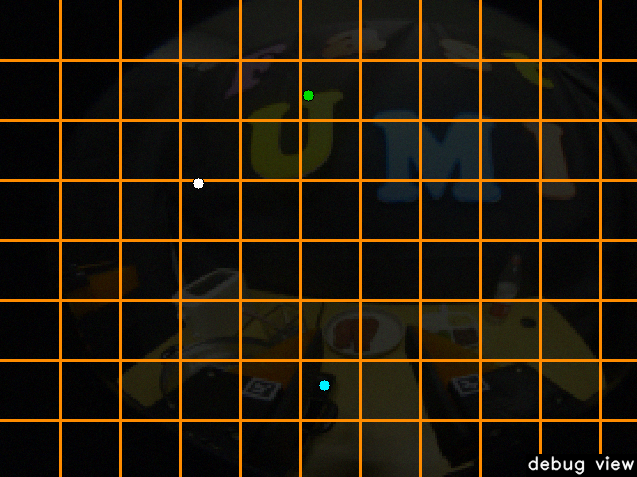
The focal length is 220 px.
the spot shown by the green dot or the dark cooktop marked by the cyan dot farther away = the spot shown by the green dot
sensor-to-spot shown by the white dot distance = 664 millimetres
